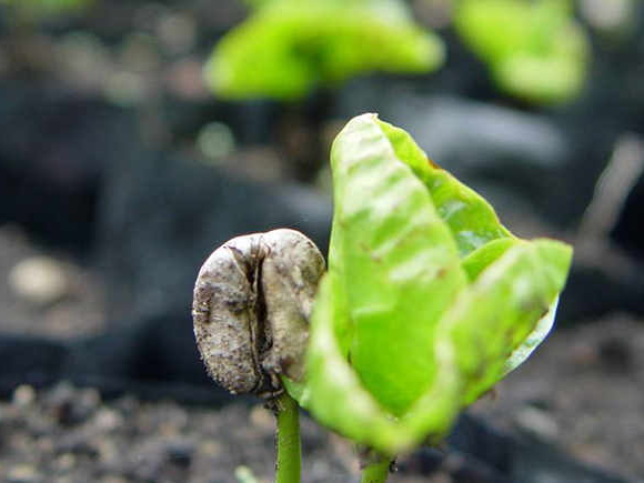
what's the real distance the dried seed husk near x=257, y=309 to point x=372, y=231
The distance from the dried seed husk near x=257, y=309 to point x=372, y=231 is 1.4 cm.
I'd like to know the distance between point x=380, y=241 and point x=259, y=344.
Point x=380, y=241 and point x=259, y=344 sit about 1.5 cm from each other.
What's the camera's distance to the dried seed husk near x=257, y=309?
The distance from the camera to the dried seed husk near x=257, y=309 is 10.1 cm.
Where along the depth axis is point x=372, y=231, counting from the camera?
Along the camera's viewing axis, point x=372, y=231 is 9.1 cm out.
